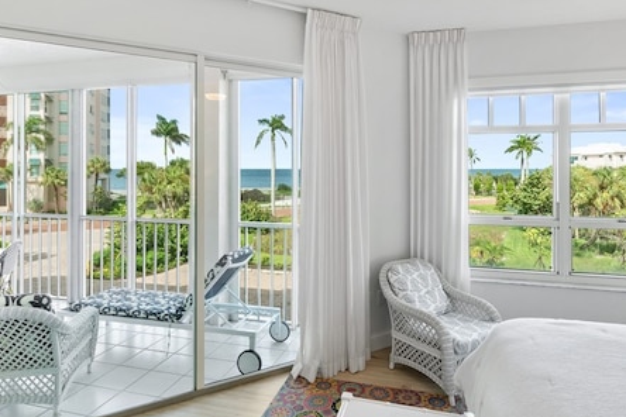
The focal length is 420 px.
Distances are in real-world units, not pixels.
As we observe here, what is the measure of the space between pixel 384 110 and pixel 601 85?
5.58ft

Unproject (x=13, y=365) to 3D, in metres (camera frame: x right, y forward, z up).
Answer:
(-1.62, 2.42, -0.84)

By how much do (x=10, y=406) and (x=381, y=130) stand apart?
3.02 m

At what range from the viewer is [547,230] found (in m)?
3.53

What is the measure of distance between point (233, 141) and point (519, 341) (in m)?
2.18

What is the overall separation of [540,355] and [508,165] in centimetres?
227

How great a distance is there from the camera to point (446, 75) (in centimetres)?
338

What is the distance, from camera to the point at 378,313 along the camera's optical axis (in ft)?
11.8

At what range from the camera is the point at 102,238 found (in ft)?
9.10

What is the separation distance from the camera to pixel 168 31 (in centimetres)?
256

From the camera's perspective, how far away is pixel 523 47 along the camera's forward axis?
10.7 ft

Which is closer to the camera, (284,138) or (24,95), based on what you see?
(24,95)

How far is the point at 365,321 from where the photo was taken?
10.9 feet

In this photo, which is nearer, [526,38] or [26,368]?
[26,368]

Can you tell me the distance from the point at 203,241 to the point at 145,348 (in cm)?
85

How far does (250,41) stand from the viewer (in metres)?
2.83

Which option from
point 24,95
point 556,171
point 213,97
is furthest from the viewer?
point 556,171

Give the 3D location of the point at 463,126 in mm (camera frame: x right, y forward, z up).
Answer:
(1247, 3378, 688)

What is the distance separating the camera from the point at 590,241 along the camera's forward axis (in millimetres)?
3431

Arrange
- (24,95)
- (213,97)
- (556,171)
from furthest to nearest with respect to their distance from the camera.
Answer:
(556,171) → (213,97) → (24,95)

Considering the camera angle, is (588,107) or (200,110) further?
(588,107)

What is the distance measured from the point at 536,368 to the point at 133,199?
2.44 meters

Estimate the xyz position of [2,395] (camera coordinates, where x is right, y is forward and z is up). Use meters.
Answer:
(-1.68, 2.43, -1.00)
